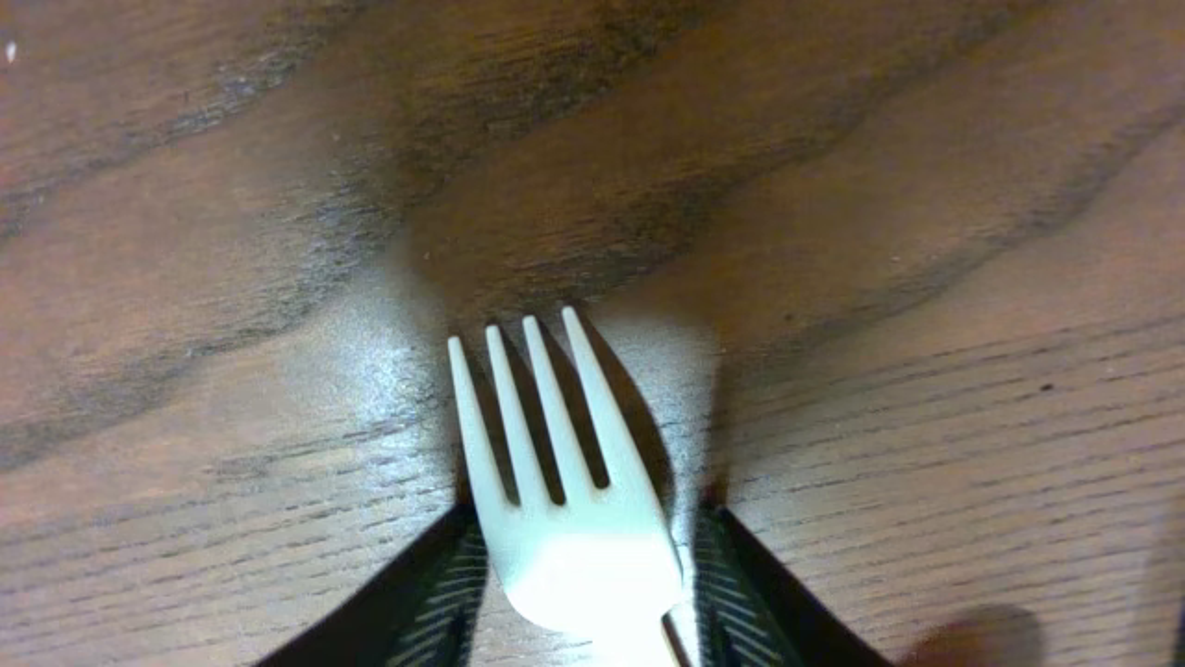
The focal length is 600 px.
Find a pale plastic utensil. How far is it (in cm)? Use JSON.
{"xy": [582, 553], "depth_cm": 8.1}
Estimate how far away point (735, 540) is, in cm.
7.9
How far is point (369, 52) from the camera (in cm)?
6.3
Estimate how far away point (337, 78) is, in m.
0.064
